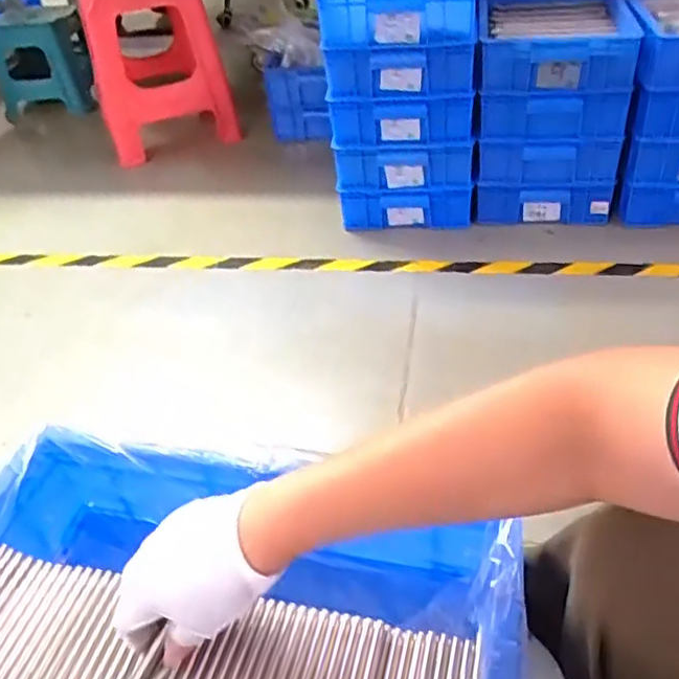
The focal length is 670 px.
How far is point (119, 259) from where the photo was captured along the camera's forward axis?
1.473 meters

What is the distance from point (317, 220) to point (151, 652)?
1125 millimetres

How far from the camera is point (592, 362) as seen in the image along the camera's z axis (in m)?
0.366

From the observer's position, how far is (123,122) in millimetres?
1733

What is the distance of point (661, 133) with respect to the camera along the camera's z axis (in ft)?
4.097

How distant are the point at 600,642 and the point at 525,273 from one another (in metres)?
0.982

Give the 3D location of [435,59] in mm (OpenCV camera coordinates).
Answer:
(175, -509, 1174)

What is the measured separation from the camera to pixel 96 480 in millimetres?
601

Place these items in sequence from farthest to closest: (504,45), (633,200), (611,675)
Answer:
1. (633,200)
2. (504,45)
3. (611,675)

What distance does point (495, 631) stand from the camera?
0.420 m

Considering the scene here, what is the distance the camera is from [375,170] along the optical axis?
1359 millimetres

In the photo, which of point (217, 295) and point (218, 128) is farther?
point (218, 128)

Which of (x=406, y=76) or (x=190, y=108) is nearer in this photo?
(x=406, y=76)

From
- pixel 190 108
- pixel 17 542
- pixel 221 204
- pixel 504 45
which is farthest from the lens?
pixel 190 108

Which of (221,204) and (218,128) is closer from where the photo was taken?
(221,204)

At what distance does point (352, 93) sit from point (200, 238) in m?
0.457

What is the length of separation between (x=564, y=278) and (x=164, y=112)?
108.5cm

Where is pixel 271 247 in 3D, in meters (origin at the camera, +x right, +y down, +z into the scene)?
(-0.146, -0.202, 1.458)

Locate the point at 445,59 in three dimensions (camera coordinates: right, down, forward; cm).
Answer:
(19.1, -50.7, 116.7)

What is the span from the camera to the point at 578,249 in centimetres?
142.9

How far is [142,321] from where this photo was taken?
1.455 meters

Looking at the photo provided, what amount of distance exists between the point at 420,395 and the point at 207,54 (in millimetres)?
982

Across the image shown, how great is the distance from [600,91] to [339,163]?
0.528 m
